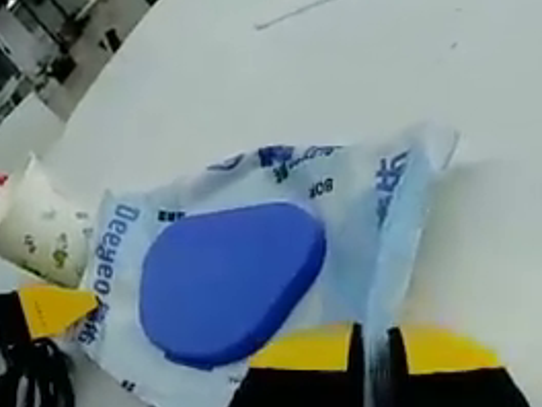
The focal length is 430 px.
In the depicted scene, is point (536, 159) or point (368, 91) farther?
point (368, 91)

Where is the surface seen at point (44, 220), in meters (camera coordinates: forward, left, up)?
(0.234, 0.136, -0.015)

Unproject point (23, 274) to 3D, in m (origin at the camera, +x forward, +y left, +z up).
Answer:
(0.400, 0.263, -0.081)

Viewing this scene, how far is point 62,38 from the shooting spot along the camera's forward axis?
4702mm

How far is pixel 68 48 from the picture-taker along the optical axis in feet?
15.457

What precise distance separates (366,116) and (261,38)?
17.1 centimetres

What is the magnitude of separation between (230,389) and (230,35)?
0.319 metres

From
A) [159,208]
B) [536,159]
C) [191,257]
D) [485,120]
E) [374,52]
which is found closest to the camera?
[536,159]

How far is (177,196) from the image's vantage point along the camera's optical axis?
239mm

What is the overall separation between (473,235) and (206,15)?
0.452 m

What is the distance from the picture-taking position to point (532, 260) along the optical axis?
109mm

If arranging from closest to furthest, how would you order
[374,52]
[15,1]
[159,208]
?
1. [374,52]
2. [159,208]
3. [15,1]

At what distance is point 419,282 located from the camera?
132mm

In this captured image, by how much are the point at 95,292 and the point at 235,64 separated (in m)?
0.200

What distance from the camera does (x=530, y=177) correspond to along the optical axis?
0.123 m

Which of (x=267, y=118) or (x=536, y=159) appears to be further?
(x=267, y=118)

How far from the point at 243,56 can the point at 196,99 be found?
5.1 cm

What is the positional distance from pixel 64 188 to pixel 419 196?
0.426 meters

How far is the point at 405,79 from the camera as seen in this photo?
190 mm

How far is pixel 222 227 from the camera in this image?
19.6 centimetres

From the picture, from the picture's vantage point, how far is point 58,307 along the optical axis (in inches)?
8.13

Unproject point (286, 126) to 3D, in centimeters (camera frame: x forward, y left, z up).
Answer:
(23.1, -0.8, 4.1)

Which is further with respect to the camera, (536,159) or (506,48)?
(506,48)
